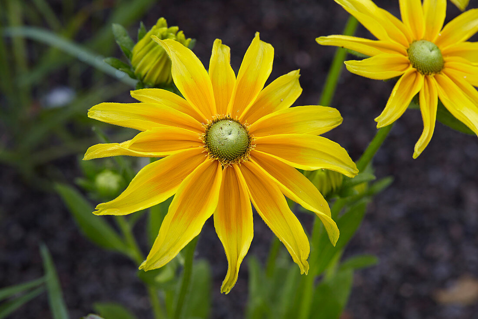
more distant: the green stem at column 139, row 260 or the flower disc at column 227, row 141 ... The green stem.
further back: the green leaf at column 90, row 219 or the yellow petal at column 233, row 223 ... The green leaf.
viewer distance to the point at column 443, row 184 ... 52.4 cm.
